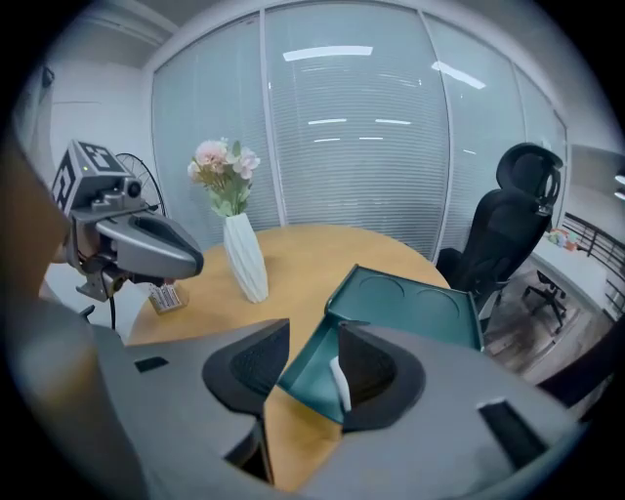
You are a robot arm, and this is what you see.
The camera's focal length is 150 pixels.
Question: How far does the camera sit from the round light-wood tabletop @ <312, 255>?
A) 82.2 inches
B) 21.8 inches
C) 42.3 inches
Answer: B

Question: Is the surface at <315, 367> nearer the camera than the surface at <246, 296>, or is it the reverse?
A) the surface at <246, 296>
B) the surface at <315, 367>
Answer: B

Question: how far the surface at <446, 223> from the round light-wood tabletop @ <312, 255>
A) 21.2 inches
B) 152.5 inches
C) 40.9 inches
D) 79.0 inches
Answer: C

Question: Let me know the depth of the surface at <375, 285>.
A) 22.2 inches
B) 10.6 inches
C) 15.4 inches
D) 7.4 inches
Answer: B

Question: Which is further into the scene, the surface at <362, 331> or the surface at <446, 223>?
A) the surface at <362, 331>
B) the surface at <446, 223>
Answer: B

